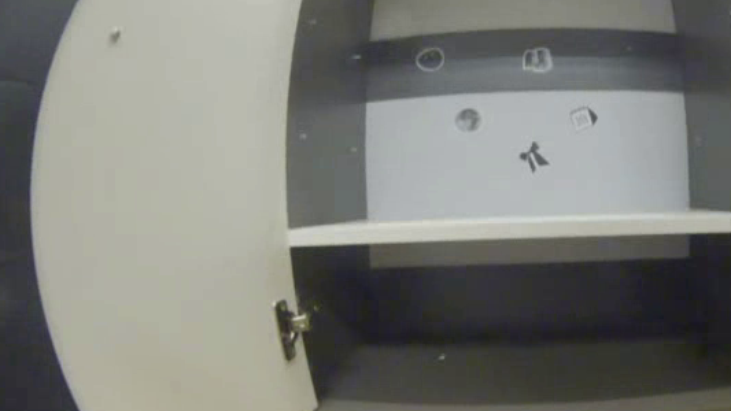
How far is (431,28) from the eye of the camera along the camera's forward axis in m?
0.677

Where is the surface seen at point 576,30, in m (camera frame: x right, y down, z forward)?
(0.306, -0.330, 0.593)

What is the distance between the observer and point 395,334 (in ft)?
2.118

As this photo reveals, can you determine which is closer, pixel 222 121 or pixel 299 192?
pixel 222 121

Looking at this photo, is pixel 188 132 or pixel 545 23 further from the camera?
pixel 545 23

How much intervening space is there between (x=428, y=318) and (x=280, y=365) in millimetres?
299

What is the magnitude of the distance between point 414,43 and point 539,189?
1.131 feet

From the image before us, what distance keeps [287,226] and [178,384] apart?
21.4cm

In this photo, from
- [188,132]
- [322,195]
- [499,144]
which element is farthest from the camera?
[499,144]

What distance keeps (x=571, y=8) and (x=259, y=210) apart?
1.919ft

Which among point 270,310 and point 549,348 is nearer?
point 270,310

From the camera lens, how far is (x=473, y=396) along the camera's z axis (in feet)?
1.380

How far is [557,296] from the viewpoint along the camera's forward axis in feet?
1.868

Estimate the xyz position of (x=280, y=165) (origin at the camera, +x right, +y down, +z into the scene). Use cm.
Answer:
(-8.7, -4.6, 43.7)

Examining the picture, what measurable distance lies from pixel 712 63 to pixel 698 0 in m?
0.122

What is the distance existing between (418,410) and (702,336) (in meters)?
0.392

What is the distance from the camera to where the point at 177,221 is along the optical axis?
0.299 m

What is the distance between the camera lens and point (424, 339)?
619mm

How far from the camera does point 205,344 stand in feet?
1.000

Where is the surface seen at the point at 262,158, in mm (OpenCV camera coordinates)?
(-99, -50, 408)

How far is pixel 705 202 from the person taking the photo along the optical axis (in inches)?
18.33

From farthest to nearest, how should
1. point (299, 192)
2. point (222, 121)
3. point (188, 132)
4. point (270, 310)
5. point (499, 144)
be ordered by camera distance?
point (499, 144) → point (299, 192) → point (270, 310) → point (222, 121) → point (188, 132)

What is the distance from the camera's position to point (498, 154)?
64.0 centimetres
